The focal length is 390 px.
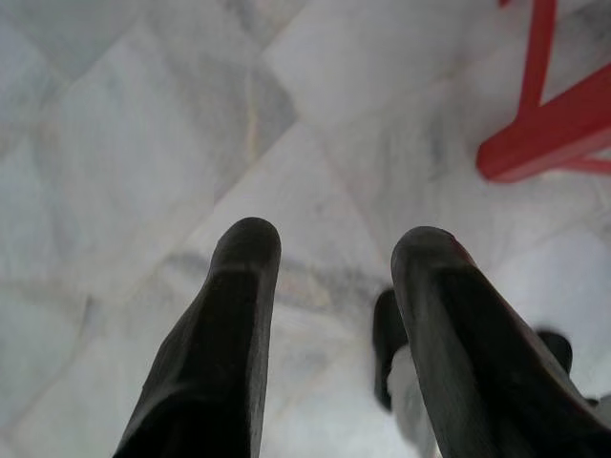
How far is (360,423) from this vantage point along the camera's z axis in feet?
2.110

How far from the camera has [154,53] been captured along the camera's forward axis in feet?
2.270

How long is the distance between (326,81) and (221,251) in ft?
2.084

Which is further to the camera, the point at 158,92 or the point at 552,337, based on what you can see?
the point at 158,92

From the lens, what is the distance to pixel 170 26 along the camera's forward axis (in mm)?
693

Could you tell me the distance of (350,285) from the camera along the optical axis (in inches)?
25.58

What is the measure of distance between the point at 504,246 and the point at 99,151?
28.29 inches

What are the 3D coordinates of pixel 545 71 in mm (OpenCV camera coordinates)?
(330, -215, 530)

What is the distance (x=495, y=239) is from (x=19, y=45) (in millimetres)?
956

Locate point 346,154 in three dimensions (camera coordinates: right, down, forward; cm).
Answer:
(6.7, -12.4, 65.9)

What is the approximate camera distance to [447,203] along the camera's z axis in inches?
25.49

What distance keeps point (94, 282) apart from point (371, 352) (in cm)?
49.5

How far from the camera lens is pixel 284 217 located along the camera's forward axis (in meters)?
0.660

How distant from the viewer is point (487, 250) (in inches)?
25.26

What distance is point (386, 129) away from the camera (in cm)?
65.7

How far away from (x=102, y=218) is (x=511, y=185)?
2.310 ft

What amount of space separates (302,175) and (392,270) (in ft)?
1.851

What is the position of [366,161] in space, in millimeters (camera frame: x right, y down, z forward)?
(101, -111, 657)

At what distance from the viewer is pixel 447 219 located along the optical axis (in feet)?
2.121
